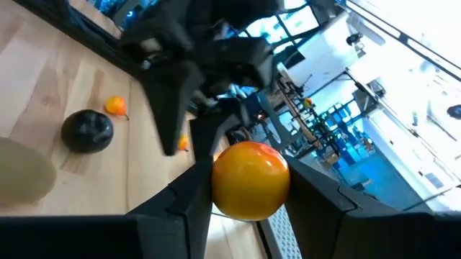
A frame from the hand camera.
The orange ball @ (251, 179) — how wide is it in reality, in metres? 0.030 metres
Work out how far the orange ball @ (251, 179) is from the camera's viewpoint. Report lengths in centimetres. 8.5 centimetres
